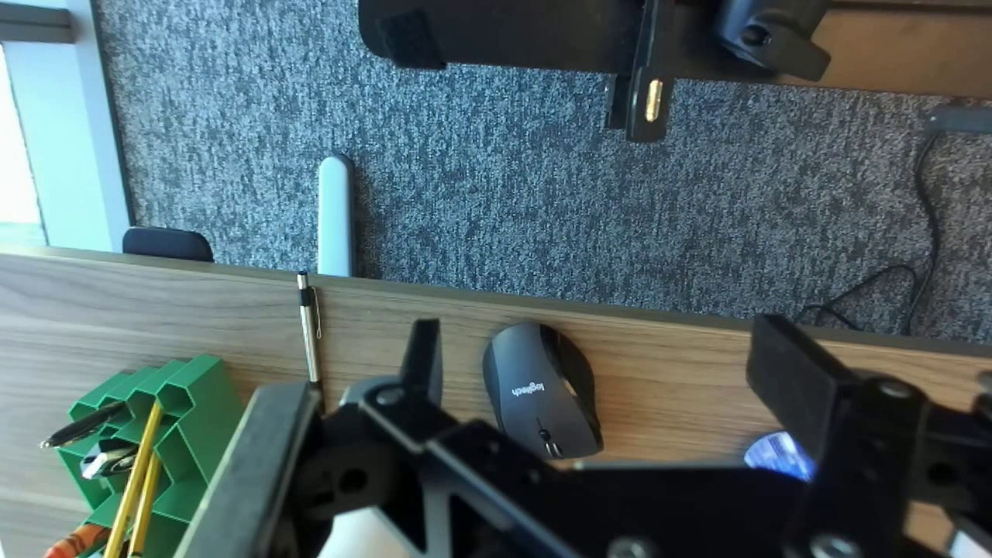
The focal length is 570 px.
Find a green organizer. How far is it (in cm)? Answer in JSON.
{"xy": [191, 386], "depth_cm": 38.0}
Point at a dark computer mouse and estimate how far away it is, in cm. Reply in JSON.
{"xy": [535, 365], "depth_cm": 34.3}
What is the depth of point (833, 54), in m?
0.276
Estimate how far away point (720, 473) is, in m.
0.095
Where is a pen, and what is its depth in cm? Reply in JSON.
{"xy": [84, 427], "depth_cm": 36.2}
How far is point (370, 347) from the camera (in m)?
0.390
